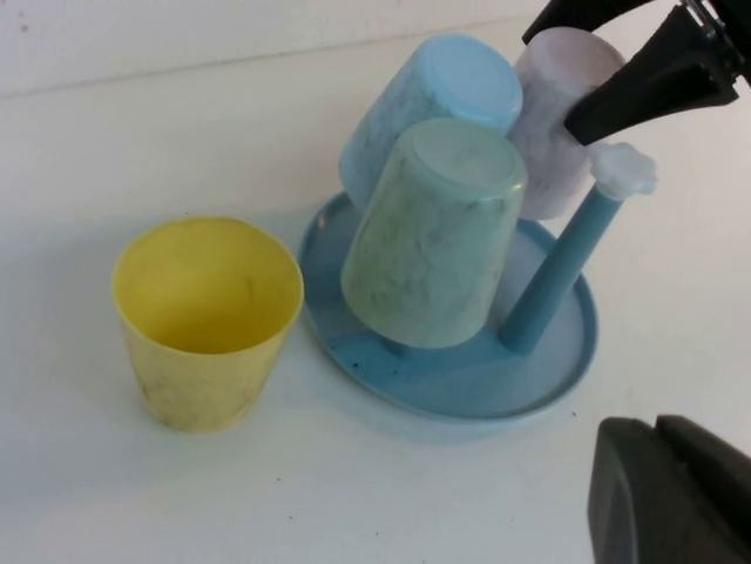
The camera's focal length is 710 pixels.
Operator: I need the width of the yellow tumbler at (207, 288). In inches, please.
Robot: 3.0 in
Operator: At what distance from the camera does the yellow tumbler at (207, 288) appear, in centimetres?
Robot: 36.1 cm
